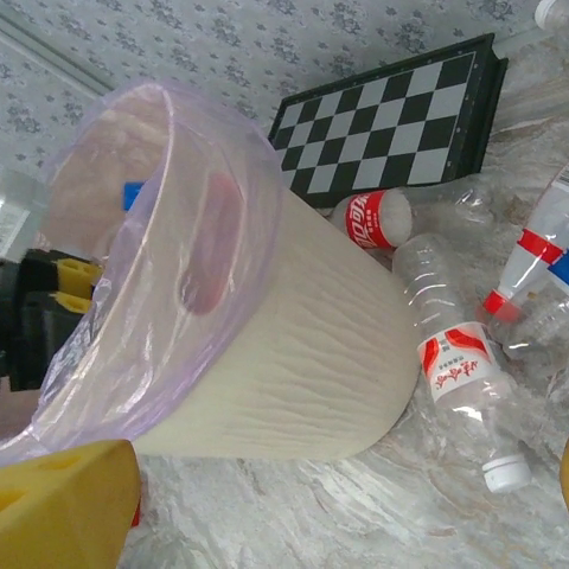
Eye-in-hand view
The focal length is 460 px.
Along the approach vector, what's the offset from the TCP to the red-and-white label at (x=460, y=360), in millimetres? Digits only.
227
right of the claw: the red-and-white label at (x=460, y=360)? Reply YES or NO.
YES
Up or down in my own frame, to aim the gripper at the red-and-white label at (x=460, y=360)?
down
